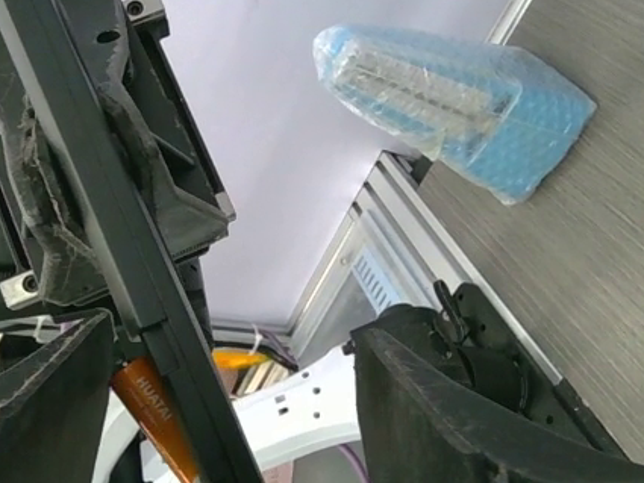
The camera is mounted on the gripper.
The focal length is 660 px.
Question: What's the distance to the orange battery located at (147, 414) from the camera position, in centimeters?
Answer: 12.9 centimeters from the camera.

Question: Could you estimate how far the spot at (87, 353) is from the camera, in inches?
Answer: 4.8 inches or so.

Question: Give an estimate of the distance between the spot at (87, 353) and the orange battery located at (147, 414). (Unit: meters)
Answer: The distance is about 0.018 meters.

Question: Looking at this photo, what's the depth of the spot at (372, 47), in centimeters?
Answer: Maybe 47.8 centimeters.

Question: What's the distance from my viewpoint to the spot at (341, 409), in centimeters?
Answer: The depth is 47.4 centimeters.

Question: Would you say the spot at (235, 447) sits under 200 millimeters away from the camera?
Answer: yes

